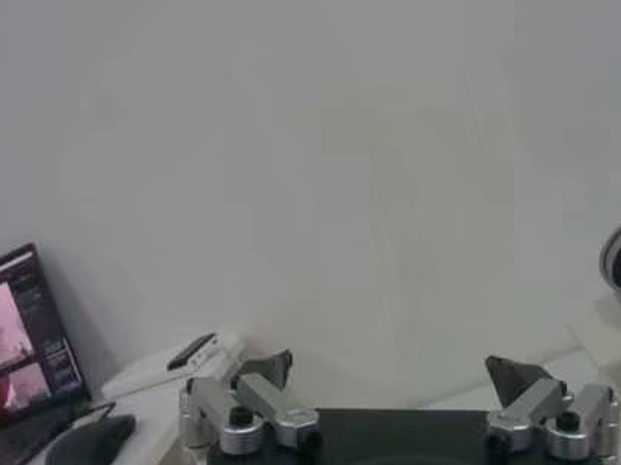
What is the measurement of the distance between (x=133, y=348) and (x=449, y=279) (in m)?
0.497

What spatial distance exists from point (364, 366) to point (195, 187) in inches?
13.79

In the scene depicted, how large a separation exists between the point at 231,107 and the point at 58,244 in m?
0.347

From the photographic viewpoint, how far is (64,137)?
0.754 m

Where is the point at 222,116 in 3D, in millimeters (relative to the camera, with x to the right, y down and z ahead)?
(-115, -155, 688)

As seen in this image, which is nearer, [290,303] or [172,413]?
[172,413]

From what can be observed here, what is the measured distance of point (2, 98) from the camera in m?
0.765

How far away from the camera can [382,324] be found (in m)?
0.694

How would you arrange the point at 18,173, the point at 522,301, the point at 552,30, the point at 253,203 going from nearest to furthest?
the point at 552,30
the point at 522,301
the point at 253,203
the point at 18,173

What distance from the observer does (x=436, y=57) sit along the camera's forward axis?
60.0 cm

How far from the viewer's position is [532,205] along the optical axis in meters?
0.609

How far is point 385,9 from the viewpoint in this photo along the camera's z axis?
1.982 ft

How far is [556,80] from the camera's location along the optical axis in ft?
1.870

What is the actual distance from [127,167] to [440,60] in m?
0.456

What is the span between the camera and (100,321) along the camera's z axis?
80.5 cm

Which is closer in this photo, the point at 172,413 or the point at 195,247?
the point at 172,413

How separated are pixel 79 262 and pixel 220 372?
0.295m

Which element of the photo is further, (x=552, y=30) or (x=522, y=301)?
(x=522, y=301)

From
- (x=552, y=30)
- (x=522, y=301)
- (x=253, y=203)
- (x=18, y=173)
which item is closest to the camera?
(x=552, y=30)

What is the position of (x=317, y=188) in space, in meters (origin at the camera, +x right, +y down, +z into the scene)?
(0.012, -0.059, 0.676)

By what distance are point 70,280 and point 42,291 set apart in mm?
38

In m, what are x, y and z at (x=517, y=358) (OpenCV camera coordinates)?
(0.289, 0.176, 0.656)

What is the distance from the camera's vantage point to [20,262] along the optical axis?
2.597ft
